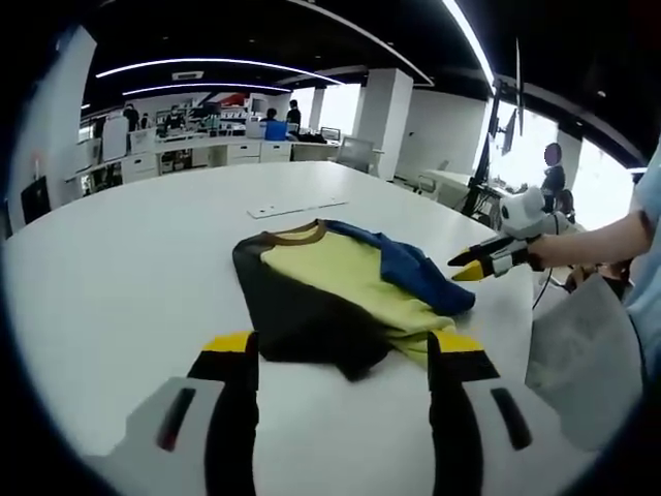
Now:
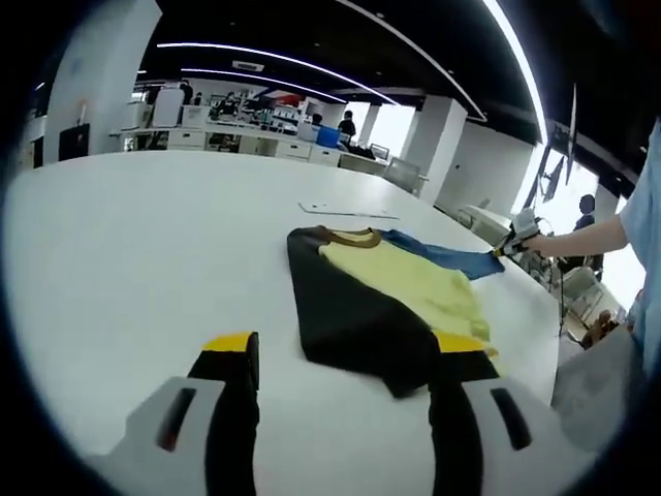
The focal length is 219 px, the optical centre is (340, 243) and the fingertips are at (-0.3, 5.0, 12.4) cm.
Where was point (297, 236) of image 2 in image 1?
[242, 248]
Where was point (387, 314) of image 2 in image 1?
[330, 308]
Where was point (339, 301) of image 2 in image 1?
[282, 302]
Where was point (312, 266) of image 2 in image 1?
[257, 273]
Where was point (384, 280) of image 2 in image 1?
[324, 275]
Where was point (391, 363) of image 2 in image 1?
[342, 350]
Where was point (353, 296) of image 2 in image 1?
[296, 295]
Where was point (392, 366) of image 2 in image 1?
[343, 352]
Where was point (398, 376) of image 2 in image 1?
[350, 362]
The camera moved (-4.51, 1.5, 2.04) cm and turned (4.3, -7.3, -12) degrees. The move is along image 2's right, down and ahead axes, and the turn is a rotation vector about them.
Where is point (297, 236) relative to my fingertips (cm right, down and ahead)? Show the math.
Same point in image 1: (242, 248)
Lens distortion: too large to triangulate
Estimated depth ≈ 32.8 cm
Right of the camera = (x − centre x) × depth / focal length = (297 − 340) × 32.8 / 219 = -6.4 cm
Down from the camera = (y − centre y) × depth / focal length = (236 − 243) × 32.8 / 219 = -1.0 cm
Offset = (right, down, depth) − fingertips = (-6.4, -1.0, 32.8) − (-0.3, 5.0, 12.4) = (-6.1, -6.0, 20.4) cm
Would the fingertips close on that exact spot? no
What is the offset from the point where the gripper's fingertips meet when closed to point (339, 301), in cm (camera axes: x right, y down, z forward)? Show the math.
Same point in image 1: (282, 302)
Lens distortion: small
Without the rotation = (282, 302) rotated by (-4.3, 7.3, 12) degrees = (297, 307)
Parallax in x = 297 − 339 = -42 px
Pixels from centre = 297 − 340 = -43 px
Depth = (focal length × move right − pixels from centre × move ahead) / parallax = (219 × (-4.51) − (-43) × 2.04) / (-42) = (-987.69 − (-87.72)) / (-42) = -899.97 / (-42) = 21.4 cm
Right of the camera = (x − centre x) × depth / focal length = (339 − 340) × 21.4 / 219 = -0.1 cm
Down from the camera = (y − centre y) × depth / focal length = (301 − 243) × 21.4 / 219 = 5.7 cm
Offset = (right, down, depth) − fingertips = (-0.1, 5.7, 21.4) − (-0.3, 5.0, 12.4) = (0.2, 0.7, 9.0) cm
Would the fingertips close on that exact spot? no
